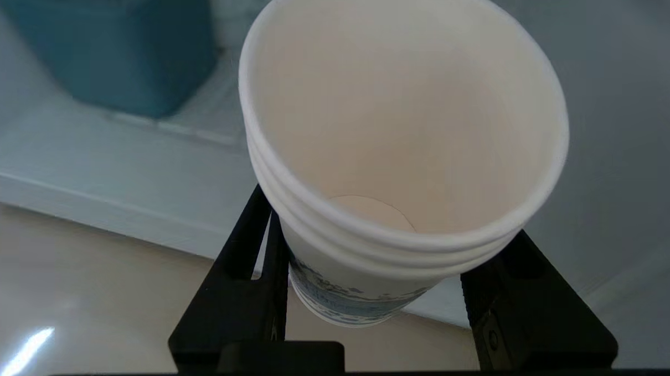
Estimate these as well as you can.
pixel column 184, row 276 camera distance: 23.3 centimetres
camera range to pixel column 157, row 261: 24.0 centimetres
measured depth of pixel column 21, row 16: 20.1 centimetres
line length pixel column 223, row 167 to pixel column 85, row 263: 11.6 centimetres
